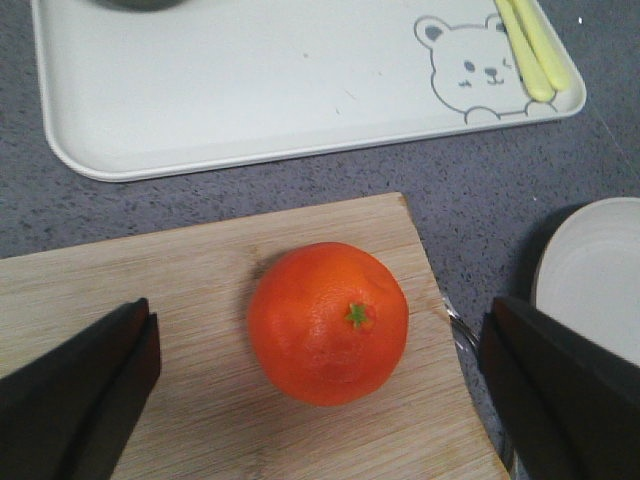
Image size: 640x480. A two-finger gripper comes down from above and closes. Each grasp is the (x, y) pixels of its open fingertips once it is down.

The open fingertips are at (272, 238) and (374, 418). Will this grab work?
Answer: Yes

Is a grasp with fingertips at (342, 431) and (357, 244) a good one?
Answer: Yes

